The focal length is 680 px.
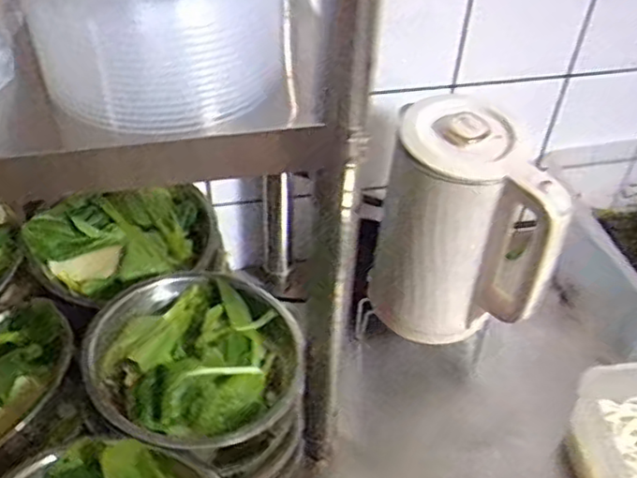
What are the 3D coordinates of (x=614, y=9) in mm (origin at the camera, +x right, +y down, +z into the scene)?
(370, -287, 854)

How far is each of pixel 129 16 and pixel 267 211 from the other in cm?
47.0

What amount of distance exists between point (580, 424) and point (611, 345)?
0.634 ft

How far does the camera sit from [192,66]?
42.4 centimetres

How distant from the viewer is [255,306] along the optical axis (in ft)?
2.214

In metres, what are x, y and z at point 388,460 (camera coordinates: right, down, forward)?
(0.077, 0.245, 0.753)

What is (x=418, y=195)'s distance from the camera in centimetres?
65.2

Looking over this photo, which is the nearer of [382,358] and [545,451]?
[545,451]

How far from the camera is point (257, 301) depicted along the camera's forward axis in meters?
0.677

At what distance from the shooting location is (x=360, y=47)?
0.416 meters

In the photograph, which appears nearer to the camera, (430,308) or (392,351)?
(430,308)

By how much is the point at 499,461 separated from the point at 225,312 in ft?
1.152

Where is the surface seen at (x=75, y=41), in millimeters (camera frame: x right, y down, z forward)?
(-143, -116, 402)

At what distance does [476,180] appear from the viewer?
24.15 inches

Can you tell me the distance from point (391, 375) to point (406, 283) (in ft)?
0.464

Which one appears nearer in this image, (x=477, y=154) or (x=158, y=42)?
(x=158, y=42)

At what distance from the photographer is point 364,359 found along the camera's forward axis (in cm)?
84.0

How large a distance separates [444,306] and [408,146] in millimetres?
200

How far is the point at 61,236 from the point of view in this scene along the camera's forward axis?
0.710m

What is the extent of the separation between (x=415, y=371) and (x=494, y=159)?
1.008 feet

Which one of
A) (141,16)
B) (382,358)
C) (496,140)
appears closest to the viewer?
(141,16)

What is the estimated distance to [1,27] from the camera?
488mm

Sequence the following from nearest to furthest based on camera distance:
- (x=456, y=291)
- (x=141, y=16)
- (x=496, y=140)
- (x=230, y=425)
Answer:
(x=141, y=16)
(x=230, y=425)
(x=496, y=140)
(x=456, y=291)
